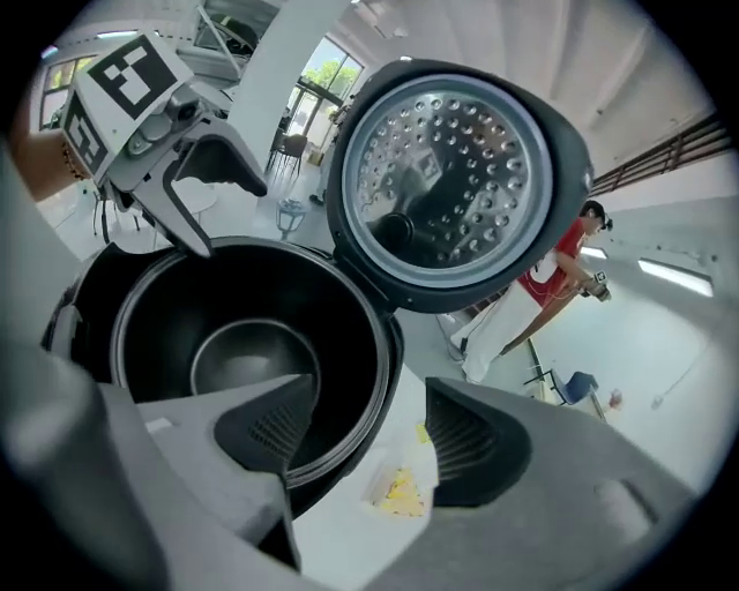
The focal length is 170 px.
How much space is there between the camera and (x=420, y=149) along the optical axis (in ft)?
0.494

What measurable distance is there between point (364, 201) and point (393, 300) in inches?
5.40

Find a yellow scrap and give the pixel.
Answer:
(398,495)

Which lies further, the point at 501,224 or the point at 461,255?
the point at 461,255

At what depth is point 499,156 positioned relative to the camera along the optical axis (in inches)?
4.30

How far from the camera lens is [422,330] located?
5.189ft

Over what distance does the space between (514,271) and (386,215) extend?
0.153 m

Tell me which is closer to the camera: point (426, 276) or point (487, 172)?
point (487, 172)

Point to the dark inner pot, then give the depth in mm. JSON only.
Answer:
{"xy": [248, 329], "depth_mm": 182}

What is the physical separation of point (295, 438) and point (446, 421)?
0.247 ft

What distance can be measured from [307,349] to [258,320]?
0.252 feet

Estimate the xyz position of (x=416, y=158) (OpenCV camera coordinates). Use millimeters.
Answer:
(55, -143, 158)

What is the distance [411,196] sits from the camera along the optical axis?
7.04 inches

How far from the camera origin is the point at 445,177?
149mm

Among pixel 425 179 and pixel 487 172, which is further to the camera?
pixel 425 179

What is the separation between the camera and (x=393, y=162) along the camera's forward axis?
175 millimetres

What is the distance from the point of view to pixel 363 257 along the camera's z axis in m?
0.235

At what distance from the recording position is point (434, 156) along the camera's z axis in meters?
0.146

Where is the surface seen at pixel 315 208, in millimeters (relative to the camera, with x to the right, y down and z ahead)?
(-705, -1184, 2307)
